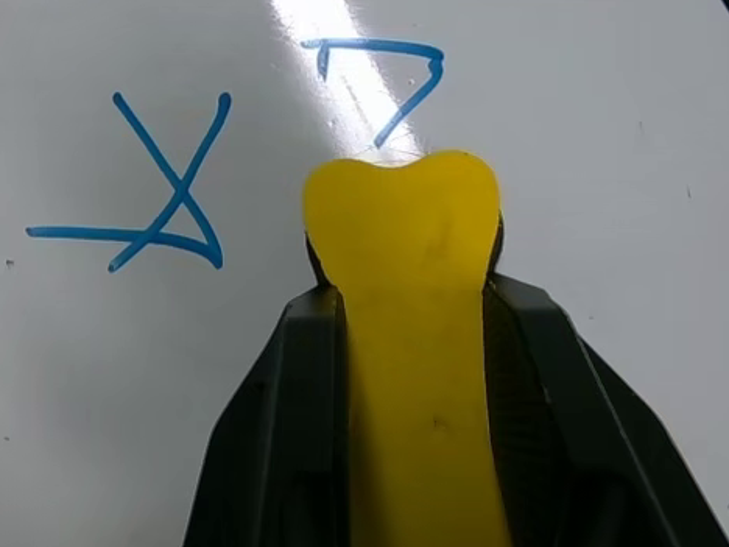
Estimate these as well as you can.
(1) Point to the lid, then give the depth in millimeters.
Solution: Not in frame
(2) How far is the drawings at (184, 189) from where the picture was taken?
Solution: Around 122 mm
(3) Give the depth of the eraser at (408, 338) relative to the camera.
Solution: Around 89 mm
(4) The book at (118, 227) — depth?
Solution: Not visible
